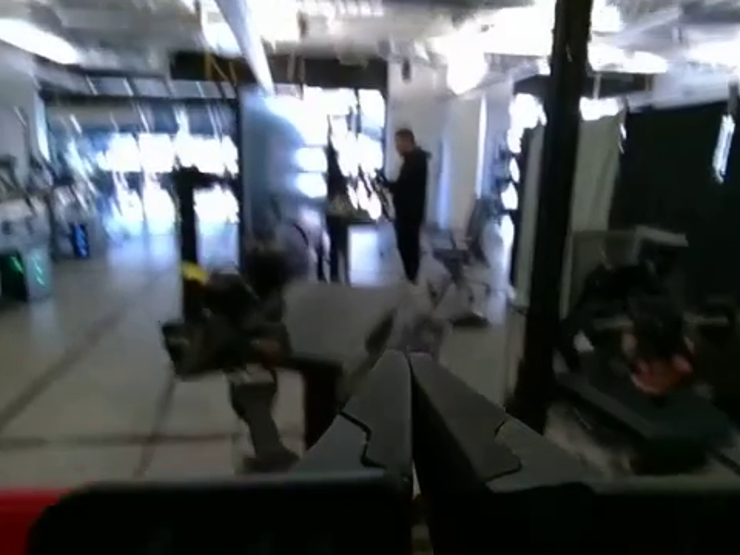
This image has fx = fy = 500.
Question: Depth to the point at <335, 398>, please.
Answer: About 1.059 metres

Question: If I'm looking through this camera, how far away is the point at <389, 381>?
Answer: About 0.088 metres

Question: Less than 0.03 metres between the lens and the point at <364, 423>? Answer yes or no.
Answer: No

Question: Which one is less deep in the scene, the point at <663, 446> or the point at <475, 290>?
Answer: The point at <663, 446>

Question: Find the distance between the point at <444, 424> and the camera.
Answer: About 0.075 metres

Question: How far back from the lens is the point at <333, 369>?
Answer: About 1.054 metres

